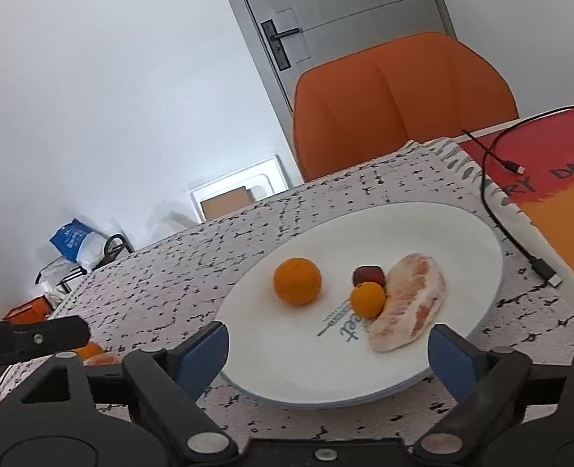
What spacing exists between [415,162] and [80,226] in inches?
77.64

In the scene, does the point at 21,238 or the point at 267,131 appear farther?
the point at 21,238

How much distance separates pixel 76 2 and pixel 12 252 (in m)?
1.56

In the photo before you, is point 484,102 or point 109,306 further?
point 484,102

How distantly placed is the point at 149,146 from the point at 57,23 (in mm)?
860

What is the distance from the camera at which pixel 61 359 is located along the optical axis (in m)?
0.08

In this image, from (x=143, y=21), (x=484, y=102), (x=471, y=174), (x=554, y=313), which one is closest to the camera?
(x=554, y=313)

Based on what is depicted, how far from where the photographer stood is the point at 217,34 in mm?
1584

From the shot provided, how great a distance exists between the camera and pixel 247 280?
32.5 centimetres

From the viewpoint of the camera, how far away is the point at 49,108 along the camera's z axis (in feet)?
5.76

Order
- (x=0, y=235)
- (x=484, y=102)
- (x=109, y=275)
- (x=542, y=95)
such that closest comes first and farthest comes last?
(x=109, y=275)
(x=484, y=102)
(x=542, y=95)
(x=0, y=235)

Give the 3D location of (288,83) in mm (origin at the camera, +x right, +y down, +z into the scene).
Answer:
(-2, -656, 1658)

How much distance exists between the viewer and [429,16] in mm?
1480

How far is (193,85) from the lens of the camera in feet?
5.55

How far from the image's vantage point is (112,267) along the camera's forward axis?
658 mm

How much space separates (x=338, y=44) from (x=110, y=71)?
1080 millimetres

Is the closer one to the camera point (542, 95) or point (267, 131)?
point (542, 95)

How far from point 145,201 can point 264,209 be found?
1551 mm

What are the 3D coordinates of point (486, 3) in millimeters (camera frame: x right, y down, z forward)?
(666, -798, 1075)

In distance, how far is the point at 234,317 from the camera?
0.29 m

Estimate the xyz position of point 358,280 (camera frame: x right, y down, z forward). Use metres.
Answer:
(0.051, 0.034, 0.281)

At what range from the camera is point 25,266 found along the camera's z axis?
216.6 cm

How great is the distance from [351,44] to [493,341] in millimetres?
1630
